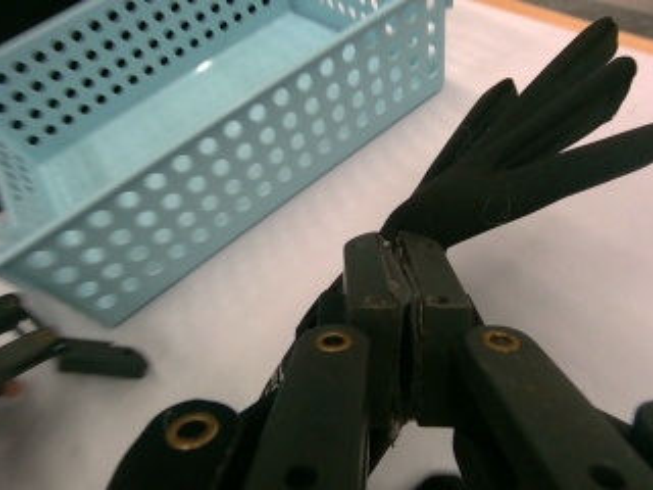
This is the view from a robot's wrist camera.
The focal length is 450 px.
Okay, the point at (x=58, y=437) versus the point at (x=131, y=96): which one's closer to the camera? the point at (x=58, y=437)
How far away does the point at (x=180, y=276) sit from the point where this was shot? 10.4 inches
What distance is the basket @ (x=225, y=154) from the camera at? 8.9 inches
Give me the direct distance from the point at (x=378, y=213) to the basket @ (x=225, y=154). 3.6 inches
